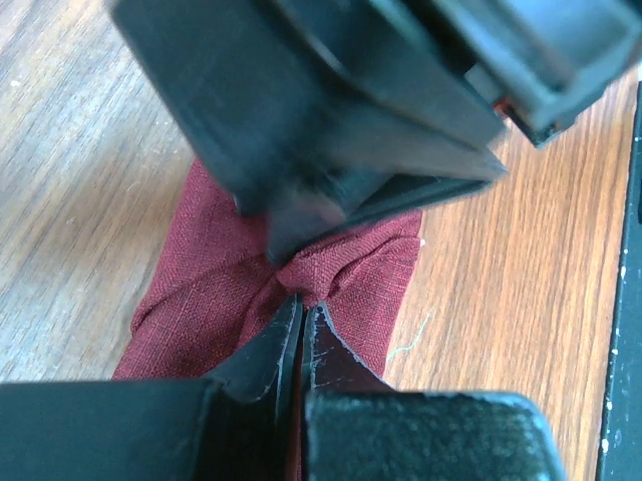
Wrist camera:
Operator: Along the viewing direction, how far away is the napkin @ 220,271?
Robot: 0.140 m.
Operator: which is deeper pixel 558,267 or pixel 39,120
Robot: Pixel 558,267.
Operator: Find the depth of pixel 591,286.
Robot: 0.255 m.
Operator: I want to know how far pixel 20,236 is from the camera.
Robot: 0.126 m.
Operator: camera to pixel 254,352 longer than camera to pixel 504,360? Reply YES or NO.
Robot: NO.
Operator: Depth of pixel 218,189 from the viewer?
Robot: 0.144 m.
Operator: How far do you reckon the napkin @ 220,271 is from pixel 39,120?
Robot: 0.081 m.
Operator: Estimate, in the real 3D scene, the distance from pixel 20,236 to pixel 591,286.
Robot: 0.305 m.
